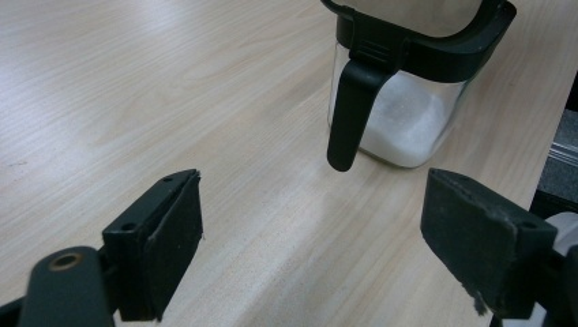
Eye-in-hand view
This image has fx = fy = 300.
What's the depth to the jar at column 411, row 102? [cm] 15.4 centimeters
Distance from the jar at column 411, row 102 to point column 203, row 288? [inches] 5.5 inches
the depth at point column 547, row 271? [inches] 2.5 inches
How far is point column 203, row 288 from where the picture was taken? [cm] 14.2 centimeters
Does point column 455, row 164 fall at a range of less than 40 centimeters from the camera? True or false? true
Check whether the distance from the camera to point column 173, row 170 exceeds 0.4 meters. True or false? false
